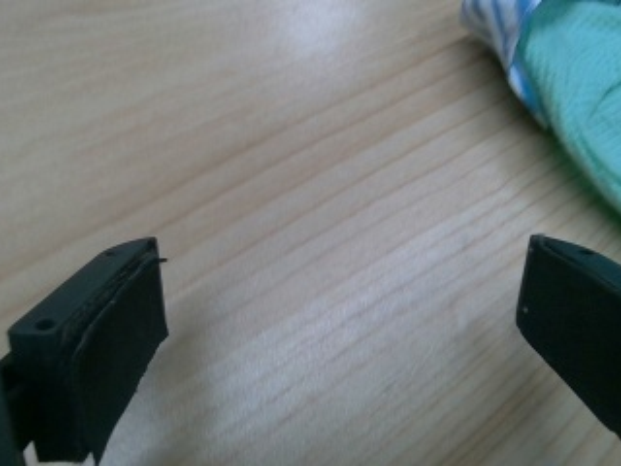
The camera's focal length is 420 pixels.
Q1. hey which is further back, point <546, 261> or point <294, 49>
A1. Point <294, 49>

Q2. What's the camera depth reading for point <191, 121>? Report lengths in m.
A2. 0.140 metres

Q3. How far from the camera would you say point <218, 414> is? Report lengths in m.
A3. 0.099 metres

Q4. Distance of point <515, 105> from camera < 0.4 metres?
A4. Yes

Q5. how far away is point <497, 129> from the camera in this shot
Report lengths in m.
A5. 0.141 metres

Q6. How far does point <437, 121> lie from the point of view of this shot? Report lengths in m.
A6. 0.142 metres

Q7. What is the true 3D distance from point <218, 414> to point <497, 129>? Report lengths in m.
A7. 0.122 metres

